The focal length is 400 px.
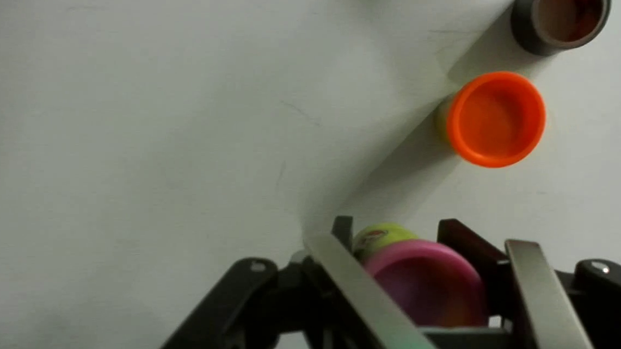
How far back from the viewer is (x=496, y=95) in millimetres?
215

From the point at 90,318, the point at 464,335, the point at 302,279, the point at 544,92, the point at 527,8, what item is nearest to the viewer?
the point at 464,335

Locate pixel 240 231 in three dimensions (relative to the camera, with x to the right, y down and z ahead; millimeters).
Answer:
(-49, 40, 278)

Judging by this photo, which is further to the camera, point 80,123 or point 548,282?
point 80,123

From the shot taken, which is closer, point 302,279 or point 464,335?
point 464,335

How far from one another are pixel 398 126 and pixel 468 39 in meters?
0.07

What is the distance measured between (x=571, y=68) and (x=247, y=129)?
0.22 meters

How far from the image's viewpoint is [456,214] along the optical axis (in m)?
0.27

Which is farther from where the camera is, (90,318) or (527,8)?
(90,318)

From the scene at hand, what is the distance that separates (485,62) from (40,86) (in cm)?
29.2

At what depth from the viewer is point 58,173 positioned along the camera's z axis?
27.7 cm

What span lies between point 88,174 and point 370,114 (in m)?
0.20

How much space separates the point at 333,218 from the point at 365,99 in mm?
83

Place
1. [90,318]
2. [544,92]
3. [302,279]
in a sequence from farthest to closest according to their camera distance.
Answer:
[90,318] > [544,92] > [302,279]

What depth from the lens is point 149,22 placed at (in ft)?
0.86

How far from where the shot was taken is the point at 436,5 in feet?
0.84

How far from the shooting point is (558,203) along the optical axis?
0.27m

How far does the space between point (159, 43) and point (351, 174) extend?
152 mm

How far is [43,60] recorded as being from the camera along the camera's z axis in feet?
0.88

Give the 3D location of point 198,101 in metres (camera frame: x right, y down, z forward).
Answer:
(-0.074, -0.048, 0.269)

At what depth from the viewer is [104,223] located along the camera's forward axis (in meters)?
0.28

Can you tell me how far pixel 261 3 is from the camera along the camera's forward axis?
25.9 centimetres

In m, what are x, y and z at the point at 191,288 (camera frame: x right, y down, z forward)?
(-0.084, 0.081, 0.284)
